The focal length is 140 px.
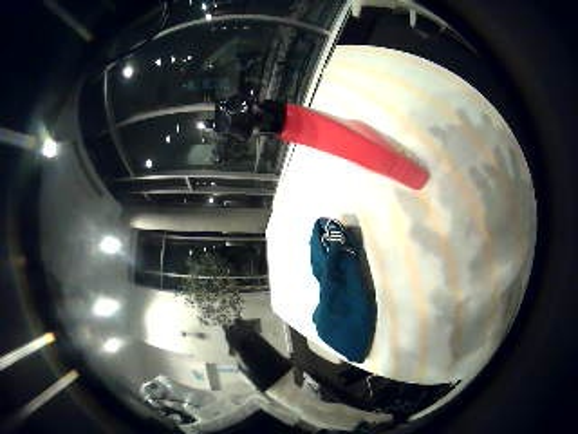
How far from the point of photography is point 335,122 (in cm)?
9.4

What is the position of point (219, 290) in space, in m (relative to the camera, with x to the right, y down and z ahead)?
(-1.169, 1.300, 2.019)

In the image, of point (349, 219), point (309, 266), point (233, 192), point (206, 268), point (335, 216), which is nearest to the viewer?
point (349, 219)

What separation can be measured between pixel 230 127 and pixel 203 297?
268.6cm

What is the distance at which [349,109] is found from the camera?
29.6 cm

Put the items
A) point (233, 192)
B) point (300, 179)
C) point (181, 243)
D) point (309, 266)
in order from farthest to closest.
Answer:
point (181, 243) → point (233, 192) → point (300, 179) → point (309, 266)

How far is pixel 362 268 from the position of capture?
0.27m

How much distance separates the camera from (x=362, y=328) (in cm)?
19.3

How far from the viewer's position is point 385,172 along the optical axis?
11.9 centimetres

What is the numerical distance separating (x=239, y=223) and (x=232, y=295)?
4.865 ft

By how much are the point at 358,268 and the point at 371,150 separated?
225mm

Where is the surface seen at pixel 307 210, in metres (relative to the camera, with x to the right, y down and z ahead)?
(0.086, -0.017, 0.560)

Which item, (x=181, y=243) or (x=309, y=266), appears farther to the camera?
(x=181, y=243)

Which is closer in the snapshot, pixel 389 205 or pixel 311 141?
pixel 311 141

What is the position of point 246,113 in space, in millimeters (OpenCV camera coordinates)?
(-28, -69, 77)

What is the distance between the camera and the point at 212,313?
1749 millimetres

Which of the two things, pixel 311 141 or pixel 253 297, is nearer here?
pixel 311 141

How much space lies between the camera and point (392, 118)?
0.598 ft

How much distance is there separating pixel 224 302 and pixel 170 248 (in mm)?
2609

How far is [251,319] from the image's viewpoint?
266.6cm

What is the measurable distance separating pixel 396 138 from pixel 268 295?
375.2cm

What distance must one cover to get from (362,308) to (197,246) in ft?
13.98

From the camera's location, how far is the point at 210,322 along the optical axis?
1.65 metres
